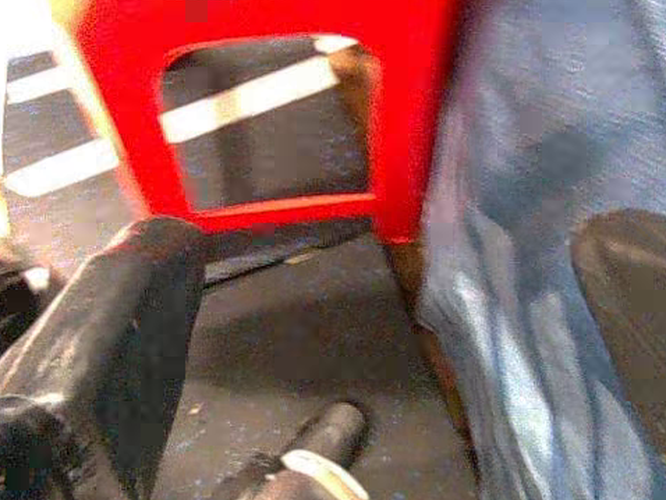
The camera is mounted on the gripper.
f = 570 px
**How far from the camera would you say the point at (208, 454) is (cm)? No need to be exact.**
64 centimetres

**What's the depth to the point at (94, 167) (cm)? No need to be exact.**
74 centimetres

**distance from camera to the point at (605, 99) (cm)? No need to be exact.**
24 centimetres

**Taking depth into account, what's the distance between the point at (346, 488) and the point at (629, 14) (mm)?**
247 millimetres

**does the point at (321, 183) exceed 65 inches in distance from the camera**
no

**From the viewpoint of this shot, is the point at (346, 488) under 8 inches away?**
no

